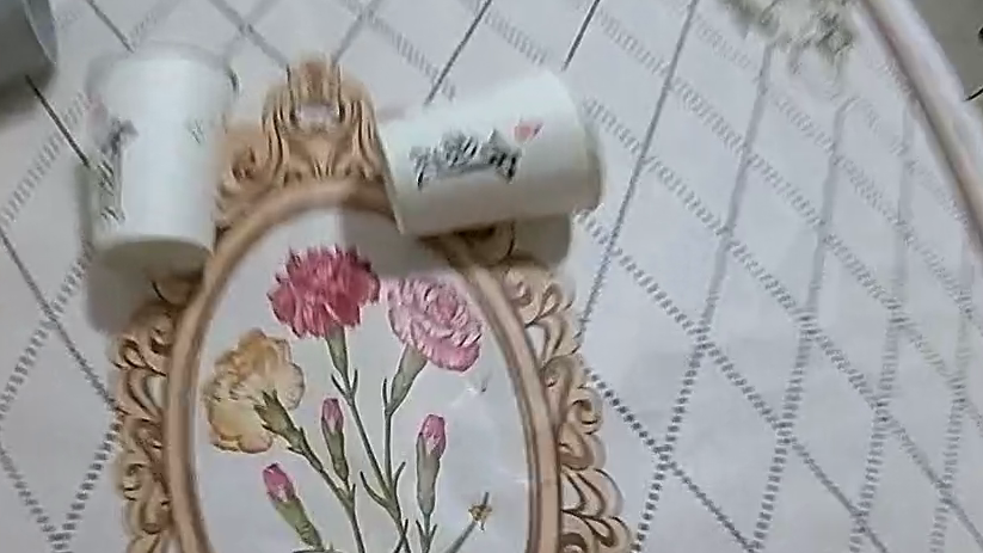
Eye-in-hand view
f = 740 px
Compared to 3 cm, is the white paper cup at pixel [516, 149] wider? Yes
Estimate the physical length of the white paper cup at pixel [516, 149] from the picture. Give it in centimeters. My estimate is 8.9 cm.
